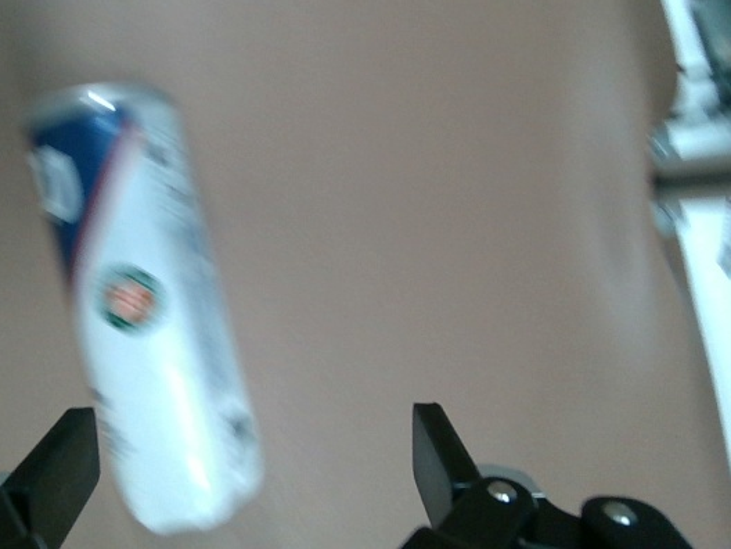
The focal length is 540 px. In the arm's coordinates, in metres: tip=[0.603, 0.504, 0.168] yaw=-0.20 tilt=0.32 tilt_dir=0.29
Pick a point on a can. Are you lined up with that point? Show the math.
Can: pixel (108, 157)
Going straight down, the gripper lands at: (202, 340)
Offset right in the image ≈ -0.047 m
Offset up in the image ≈ 0.094 m
Image right, in the arm's axes = (cos(yaw), sin(yaw)) = (cos(-0.20), sin(-0.20)) = (0.980, -0.199)
Image up, in the arm's axes = (-sin(yaw), cos(yaw)) = (0.199, 0.980)
Move = offset right · image right + offset up · image up = -0.047 · (0.980, -0.199) + 0.094 · (0.199, 0.980) = (-0.027, 0.101) m
New position = tip + move = (0.603, 0.504) + (-0.027, 0.101) = (0.576, 0.605) m
Length of the move = √((-0.027)² + 0.101²) = 0.105 m
Lined up (within 0.02 m)? 0.105 ≥ 0.02, so no
